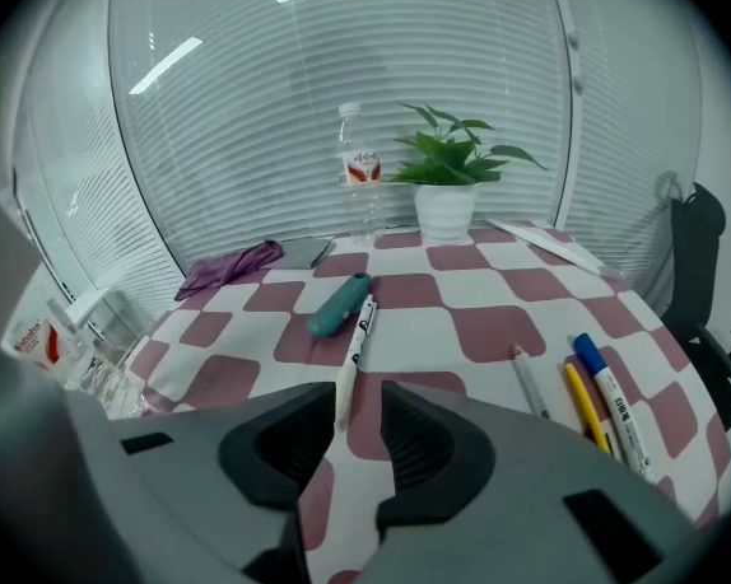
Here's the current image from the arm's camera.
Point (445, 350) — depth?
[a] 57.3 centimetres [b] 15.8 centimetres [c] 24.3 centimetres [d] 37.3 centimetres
b
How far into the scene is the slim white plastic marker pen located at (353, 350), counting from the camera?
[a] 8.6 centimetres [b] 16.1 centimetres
b
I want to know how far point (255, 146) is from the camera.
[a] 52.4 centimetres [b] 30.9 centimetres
b
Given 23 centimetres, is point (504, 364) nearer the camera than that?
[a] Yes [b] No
a
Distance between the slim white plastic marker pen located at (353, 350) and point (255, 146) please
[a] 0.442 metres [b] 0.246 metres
a
